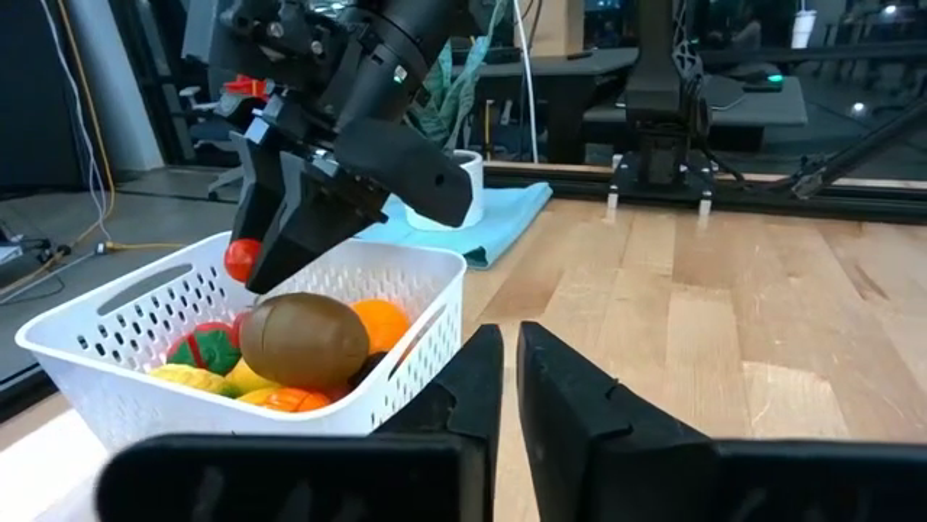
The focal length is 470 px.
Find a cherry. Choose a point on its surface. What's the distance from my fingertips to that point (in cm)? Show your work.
Where the fingertips would meet: at (511, 347), depth ≈ 11.0 cm
Cherry: at (244, 260), depth ≈ 24.8 cm
Ahead = object depth - fingertip depth = 24.8 - 11.0 = 13.8 cm
Right of the fingertips ≈ -12.9 cm
Down from the fingertips ≈ -2.2 cm
Straight-line distance = sqrt(ahead^2 + right^2 + down^2) = sqrt(13.8^2 + (-12.9)^2 + (-2.2)^2) = 19.0 cm
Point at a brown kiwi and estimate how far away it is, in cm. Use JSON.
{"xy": [301, 341], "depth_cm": 21.9}
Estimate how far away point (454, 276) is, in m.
0.28
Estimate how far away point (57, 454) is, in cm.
26.5
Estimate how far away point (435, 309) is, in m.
0.23
